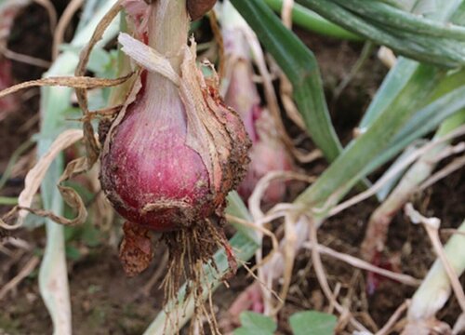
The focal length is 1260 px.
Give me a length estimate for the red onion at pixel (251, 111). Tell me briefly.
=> It's 11.5 cm long.
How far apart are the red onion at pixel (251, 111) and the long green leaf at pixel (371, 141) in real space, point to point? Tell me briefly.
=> Straight line: 11.9 cm.
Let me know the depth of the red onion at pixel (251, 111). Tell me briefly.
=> I'd say 70.9 cm.
